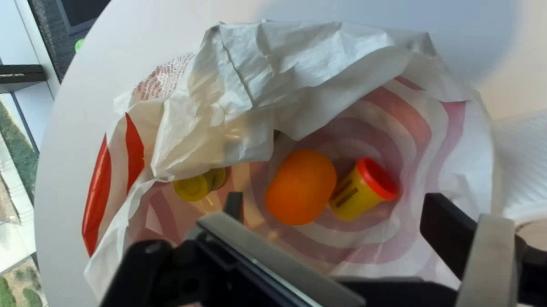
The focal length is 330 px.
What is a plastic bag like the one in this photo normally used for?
It is normally used for carrying shopping or other items.
Range to the red lid at (378, 180)? Roughly is fine.
about 0.30m
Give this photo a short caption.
Gripper above items in a plastic bag
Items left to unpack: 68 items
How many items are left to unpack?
There are 68 items left to unpack.
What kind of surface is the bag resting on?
A white tabletop
